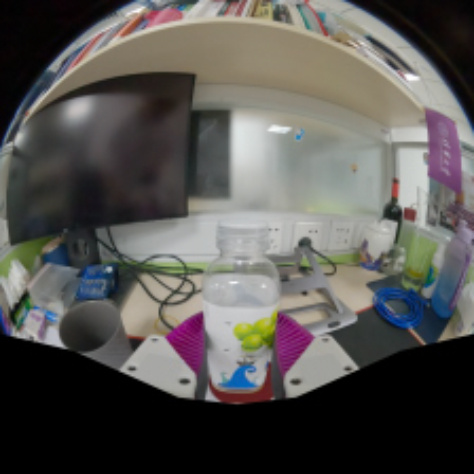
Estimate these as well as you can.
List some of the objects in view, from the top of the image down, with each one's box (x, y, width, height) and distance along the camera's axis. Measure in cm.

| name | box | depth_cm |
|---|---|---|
| black cable | [97, 229, 106, 101] | 39.6 |
| silver laptop stand | [267, 245, 91, 91] | 33.2 |

